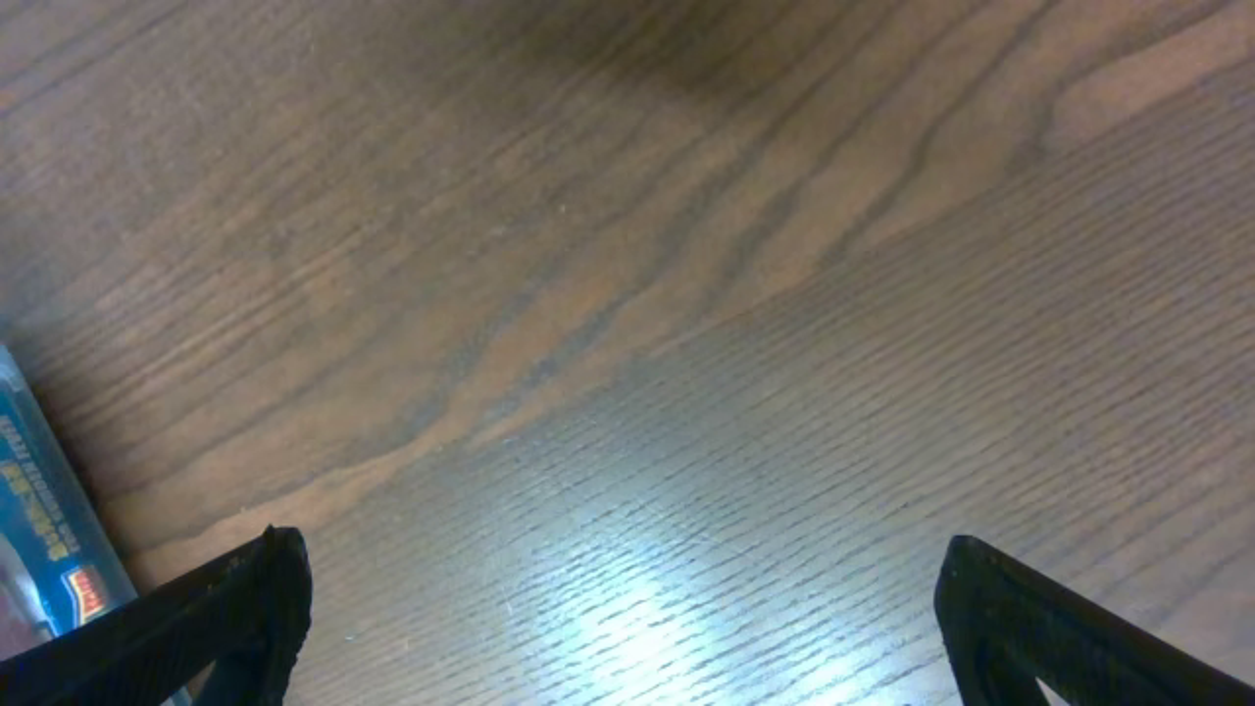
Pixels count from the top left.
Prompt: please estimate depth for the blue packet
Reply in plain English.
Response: Depth: 236mm.

